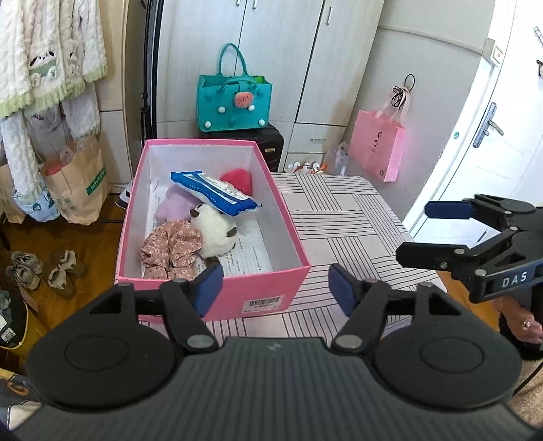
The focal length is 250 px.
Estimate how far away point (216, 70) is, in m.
0.954
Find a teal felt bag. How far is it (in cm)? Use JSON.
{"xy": [233, 101], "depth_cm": 90.8}
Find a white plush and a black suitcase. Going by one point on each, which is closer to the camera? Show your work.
White plush: at (215, 234), depth ≈ 34.5 cm
Black suitcase: at (271, 145), depth ≈ 106.0 cm
Comparison: 34.5 < 106.0
Closer to the camera: white plush
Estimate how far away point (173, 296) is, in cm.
8.8
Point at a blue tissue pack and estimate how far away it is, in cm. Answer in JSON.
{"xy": [214, 191], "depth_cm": 34.5}
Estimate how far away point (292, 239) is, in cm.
31.1
